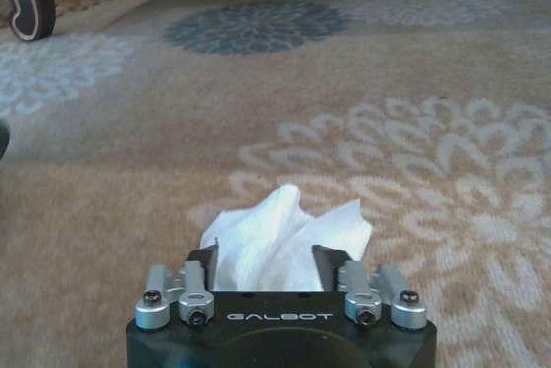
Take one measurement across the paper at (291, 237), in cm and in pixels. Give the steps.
True span ≈ 12.2 cm
Edges: (201, 237), (368, 237)
Span in the image = 368 − 201 = 167 px
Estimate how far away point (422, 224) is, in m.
0.29
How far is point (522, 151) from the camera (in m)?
0.35
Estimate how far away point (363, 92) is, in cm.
48.1
